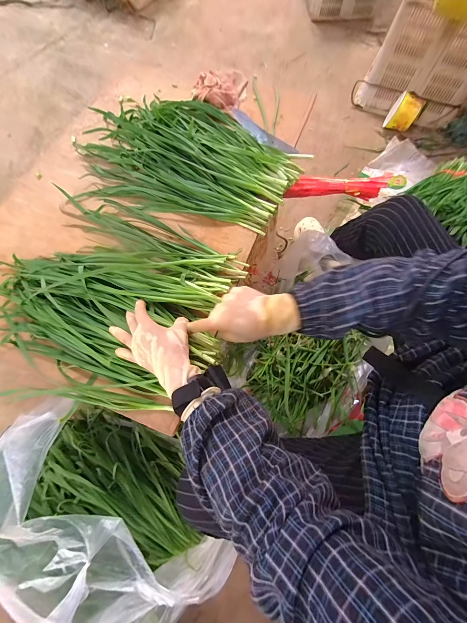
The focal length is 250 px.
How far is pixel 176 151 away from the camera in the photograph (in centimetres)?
54.8

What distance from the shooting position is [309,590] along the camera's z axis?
0.623 ft

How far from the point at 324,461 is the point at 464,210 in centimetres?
90.3

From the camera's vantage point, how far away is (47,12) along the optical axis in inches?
57.82

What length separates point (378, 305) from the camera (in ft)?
1.025

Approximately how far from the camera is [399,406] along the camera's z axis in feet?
1.204

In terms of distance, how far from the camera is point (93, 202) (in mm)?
563

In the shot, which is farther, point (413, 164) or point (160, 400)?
point (413, 164)

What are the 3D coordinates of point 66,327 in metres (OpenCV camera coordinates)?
(-0.298, 0.028, 0.438)

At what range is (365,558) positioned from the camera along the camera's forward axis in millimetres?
192

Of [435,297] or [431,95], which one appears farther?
[431,95]

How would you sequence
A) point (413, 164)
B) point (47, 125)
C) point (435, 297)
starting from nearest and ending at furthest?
point (435, 297) → point (413, 164) → point (47, 125)

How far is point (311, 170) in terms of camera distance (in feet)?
3.484

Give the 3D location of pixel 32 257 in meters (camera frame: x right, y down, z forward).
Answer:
(-0.426, -0.114, 0.522)

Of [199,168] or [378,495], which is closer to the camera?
[378,495]

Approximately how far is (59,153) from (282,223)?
0.747 meters

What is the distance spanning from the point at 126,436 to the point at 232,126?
0.799m

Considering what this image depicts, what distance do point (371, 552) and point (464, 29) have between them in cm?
156.4

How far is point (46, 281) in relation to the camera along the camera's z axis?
18.26 inches

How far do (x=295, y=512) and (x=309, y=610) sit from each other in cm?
5.7

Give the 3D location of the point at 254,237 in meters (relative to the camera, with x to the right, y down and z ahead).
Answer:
(0.043, -0.156, 0.515)

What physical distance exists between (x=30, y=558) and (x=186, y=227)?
2.332ft

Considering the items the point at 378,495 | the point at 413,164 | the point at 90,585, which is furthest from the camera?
the point at 413,164
